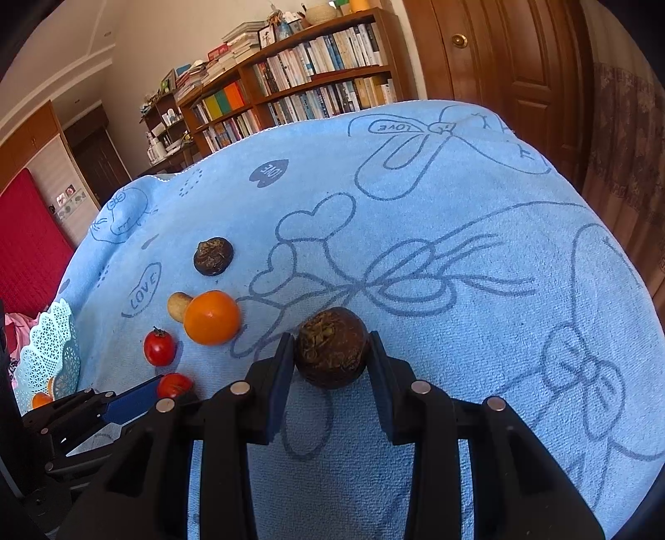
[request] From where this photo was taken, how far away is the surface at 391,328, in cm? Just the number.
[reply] 14.0
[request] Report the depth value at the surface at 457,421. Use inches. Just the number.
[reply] 2.5
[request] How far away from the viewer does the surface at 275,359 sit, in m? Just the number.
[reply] 0.097
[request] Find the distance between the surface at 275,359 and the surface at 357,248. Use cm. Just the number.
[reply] 11.4
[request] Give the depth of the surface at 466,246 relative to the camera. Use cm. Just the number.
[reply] 16.1
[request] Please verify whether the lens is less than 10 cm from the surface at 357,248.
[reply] no
